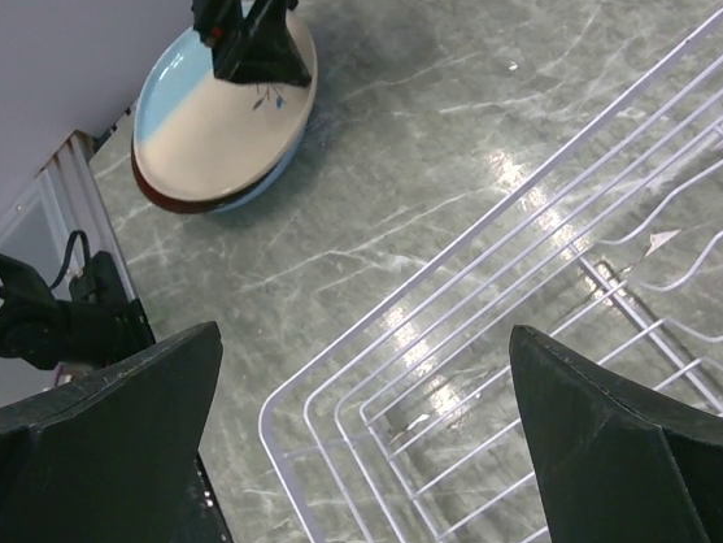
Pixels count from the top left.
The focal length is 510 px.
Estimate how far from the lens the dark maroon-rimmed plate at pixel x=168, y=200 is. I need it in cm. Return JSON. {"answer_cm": 48.5}
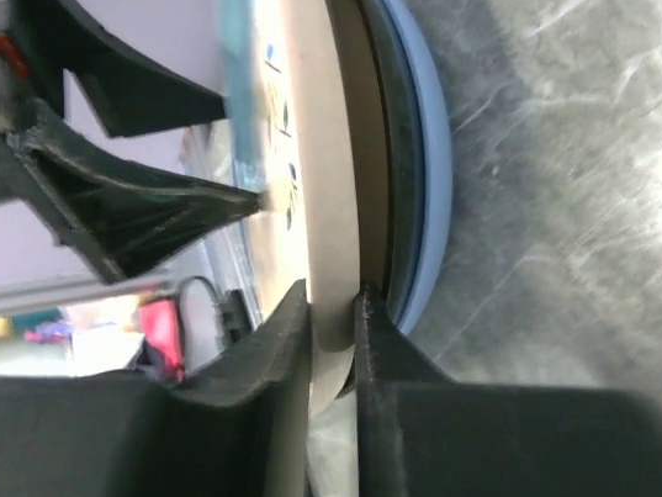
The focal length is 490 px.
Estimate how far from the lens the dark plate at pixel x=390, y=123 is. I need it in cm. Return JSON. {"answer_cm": 14.6}
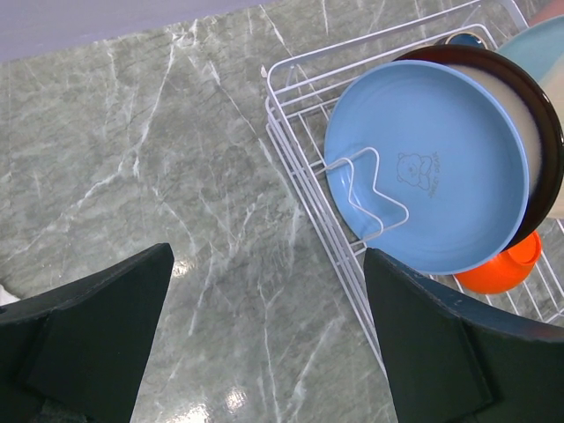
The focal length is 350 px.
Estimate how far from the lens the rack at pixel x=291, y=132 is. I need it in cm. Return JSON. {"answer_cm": 28.9}
